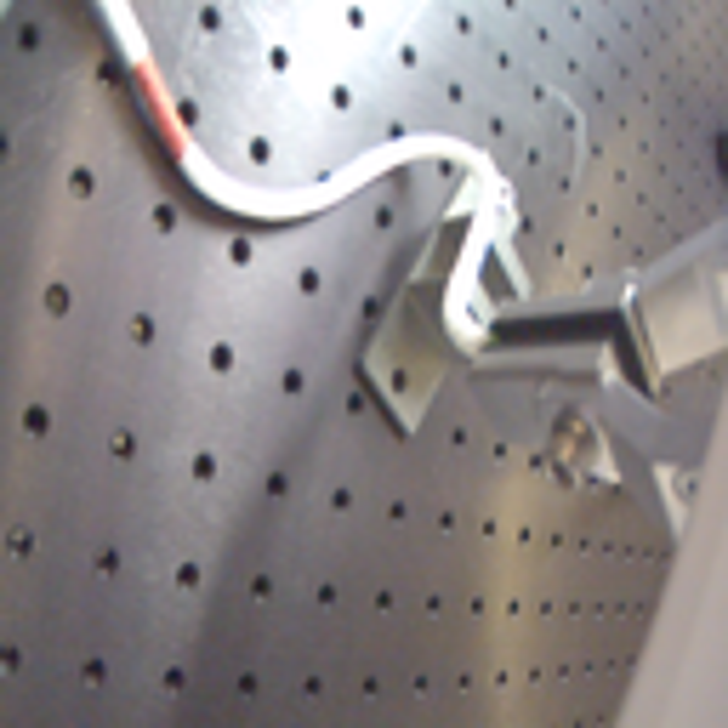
> I wonder if the spot at pixel [361, 264] is further away from the camera than the spot at pixel [48, 93].
yes
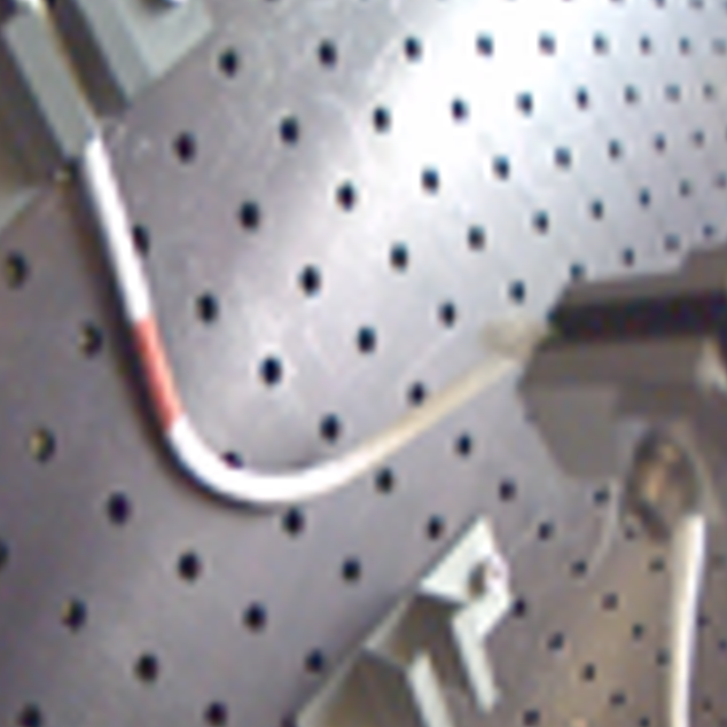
> I wonder if the spot at pixel [332, 340] is further away from the camera than the spot at pixel [668, 113].
no
